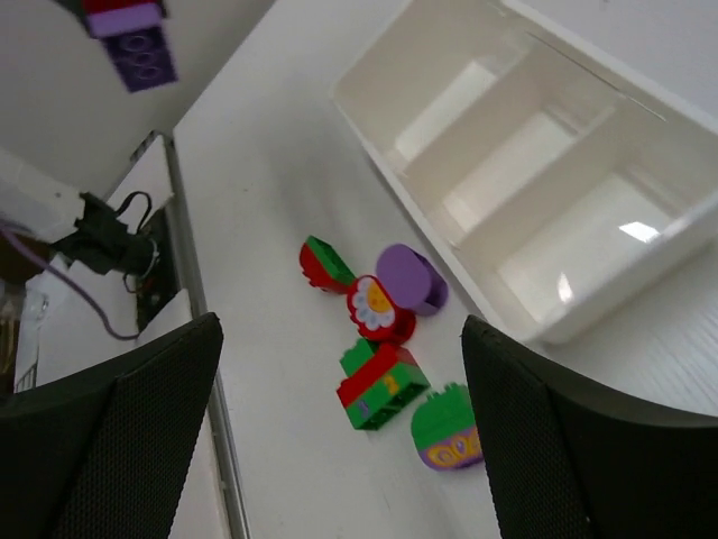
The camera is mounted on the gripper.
Between the purple lego near [140, 55] and the purple rounded brick near [415, 285], the bigger one in real life is the purple rounded brick.
The horizontal direction the purple lego near [140, 55] must move in the image to reach the purple rounded brick near [415, 285] is right.
The way the purple rounded brick near [415, 285] must go, vertically in the frame, to land at the purple lego near [140, 55] is up.
